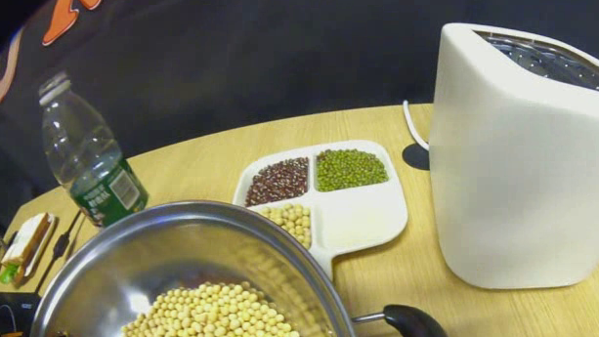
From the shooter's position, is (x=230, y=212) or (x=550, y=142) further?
(x=230, y=212)

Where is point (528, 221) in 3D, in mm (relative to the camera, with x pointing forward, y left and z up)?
(117, -107, -24)

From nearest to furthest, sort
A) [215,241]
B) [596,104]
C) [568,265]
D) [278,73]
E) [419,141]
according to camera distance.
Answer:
[596,104] → [568,265] → [215,241] → [419,141] → [278,73]

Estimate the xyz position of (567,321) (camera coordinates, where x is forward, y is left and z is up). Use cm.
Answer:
(11.9, -16.6, -10.5)

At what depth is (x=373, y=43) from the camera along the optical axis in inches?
16.95

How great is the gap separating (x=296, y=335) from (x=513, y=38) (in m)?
0.300

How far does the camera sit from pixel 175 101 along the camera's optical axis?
52.0 cm

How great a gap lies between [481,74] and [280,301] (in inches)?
7.18

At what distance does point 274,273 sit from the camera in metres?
0.174

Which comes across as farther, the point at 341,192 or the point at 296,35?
the point at 296,35

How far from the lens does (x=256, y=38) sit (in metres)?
0.453

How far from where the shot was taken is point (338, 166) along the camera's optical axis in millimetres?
306

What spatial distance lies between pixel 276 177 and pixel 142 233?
0.150 metres

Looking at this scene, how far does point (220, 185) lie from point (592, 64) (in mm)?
374

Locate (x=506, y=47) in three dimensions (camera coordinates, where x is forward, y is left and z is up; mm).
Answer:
(194, -148, 123)

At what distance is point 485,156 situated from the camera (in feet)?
0.391

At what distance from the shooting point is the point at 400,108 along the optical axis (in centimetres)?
44.1

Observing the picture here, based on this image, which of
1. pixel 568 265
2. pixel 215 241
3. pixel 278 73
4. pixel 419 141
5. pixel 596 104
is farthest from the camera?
pixel 278 73

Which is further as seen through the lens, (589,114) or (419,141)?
(419,141)

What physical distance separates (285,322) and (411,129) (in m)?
0.291

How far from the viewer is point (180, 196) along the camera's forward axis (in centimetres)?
35.6

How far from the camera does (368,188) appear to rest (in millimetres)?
263

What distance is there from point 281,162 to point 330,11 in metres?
0.278
